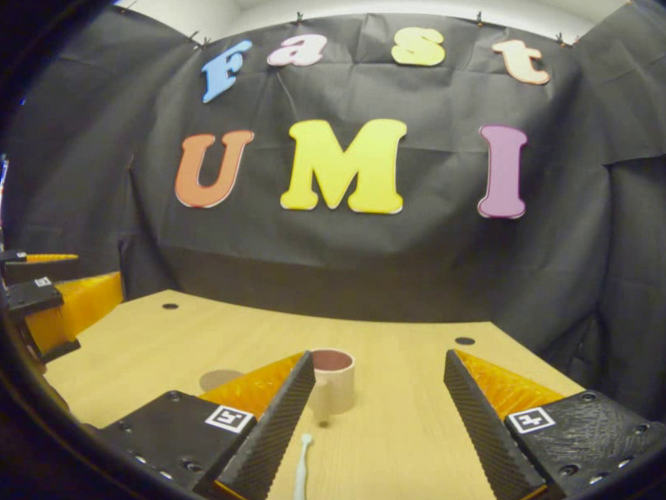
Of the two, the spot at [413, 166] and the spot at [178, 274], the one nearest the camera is the spot at [413, 166].
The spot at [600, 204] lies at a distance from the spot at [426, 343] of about 0.785 m.
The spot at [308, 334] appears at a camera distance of 0.666 m.
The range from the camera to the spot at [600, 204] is 0.526 m.
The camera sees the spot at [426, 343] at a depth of 0.606 m.
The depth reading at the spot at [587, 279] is 0.570 m.
